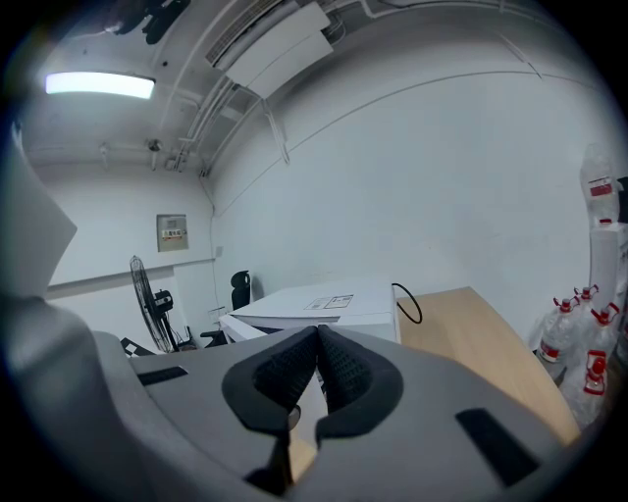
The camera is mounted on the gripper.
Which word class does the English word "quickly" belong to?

It is an adverb.

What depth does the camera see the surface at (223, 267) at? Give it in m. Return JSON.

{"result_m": 2.216}

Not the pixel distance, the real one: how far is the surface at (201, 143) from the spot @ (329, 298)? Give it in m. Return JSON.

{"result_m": 2.806}

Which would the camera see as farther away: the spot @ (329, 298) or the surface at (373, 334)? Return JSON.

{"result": "spot @ (329, 298)"}

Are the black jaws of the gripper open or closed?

The gripper appears to be closed, with its jaws meeting at the tips.

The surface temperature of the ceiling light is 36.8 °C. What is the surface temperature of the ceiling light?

The surface temperature of the ceiling light is 36.8 °C.

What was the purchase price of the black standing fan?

The price of the fan cannot be determined from the photo.

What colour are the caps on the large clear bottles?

Red.

